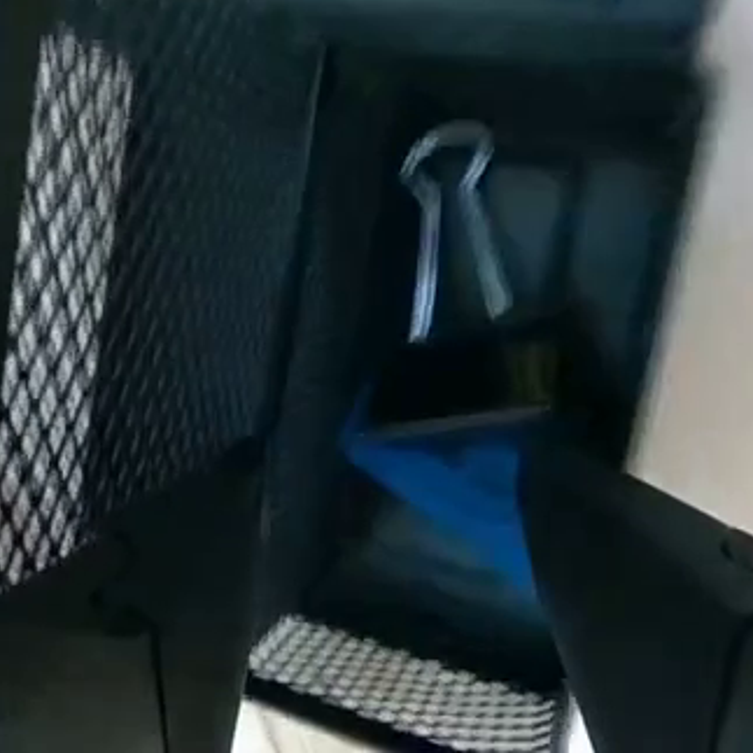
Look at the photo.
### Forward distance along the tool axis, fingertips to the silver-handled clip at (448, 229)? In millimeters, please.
37 mm

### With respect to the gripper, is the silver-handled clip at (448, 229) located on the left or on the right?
right

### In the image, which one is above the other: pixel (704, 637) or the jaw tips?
the jaw tips

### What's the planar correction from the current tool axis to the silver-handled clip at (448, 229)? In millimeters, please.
right 11 mm, up 28 mm

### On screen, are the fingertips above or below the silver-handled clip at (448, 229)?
below

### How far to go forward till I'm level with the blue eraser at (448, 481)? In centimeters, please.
1.6 cm

